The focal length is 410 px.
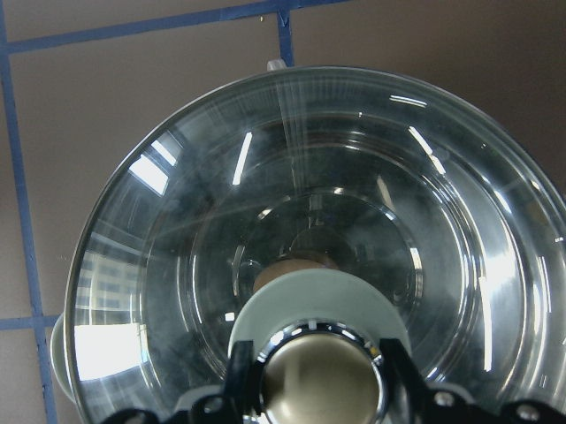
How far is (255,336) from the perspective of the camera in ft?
0.52

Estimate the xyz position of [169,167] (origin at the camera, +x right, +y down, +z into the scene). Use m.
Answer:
(-0.060, -0.021, 0.205)

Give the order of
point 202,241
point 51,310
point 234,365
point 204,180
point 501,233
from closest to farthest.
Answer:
point 234,365 < point 501,233 < point 204,180 < point 202,241 < point 51,310

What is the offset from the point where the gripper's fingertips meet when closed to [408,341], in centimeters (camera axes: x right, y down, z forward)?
(3.6, -0.8, 0.1)

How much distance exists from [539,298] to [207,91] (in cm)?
26.9

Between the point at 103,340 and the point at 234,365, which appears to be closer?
the point at 234,365

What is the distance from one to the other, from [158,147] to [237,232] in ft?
0.33

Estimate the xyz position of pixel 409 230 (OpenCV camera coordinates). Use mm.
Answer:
(79, 14, 269)

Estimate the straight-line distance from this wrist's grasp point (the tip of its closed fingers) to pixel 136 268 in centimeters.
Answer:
11.1

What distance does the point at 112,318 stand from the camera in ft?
0.68

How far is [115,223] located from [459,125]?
6.62 inches

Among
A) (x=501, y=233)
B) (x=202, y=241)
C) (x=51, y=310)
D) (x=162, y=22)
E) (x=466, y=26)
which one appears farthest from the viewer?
(x=51, y=310)

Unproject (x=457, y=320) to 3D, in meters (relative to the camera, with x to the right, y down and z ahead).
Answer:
(0.105, 0.069, 0.253)

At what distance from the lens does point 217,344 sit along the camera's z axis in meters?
0.27

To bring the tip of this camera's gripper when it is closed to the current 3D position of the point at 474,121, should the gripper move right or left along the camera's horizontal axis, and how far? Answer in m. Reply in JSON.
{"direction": "right", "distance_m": 0.071}

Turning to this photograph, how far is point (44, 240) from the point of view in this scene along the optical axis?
1.153 ft

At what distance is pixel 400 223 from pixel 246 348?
158 mm

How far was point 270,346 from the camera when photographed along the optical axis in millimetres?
142

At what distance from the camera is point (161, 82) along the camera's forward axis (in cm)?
33.4

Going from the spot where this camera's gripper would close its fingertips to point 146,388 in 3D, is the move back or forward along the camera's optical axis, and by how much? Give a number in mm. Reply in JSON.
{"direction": "forward", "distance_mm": 54}

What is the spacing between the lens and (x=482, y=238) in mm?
228

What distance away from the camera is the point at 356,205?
0.915 ft

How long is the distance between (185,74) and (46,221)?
0.17 m

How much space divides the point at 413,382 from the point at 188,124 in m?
0.15

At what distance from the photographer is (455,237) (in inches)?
9.73

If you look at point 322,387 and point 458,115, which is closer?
point 322,387
